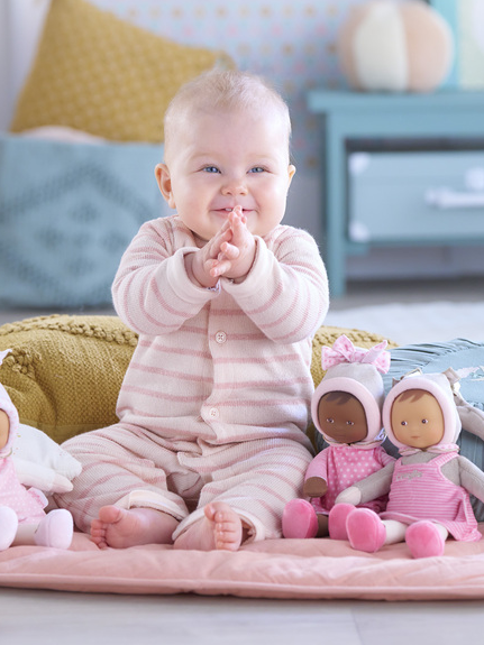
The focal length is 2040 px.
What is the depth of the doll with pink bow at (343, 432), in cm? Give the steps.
Edge pixels: (385, 340), (337, 539)
Actual size ≈ 18.9 cm
Size in the image = sqrt((385 - 337)^2 + (539 - 340)^2) = 205 px
Depth = focal length * actual size / size in the image = 2040 * 18.9 / 205 = 188.1 cm
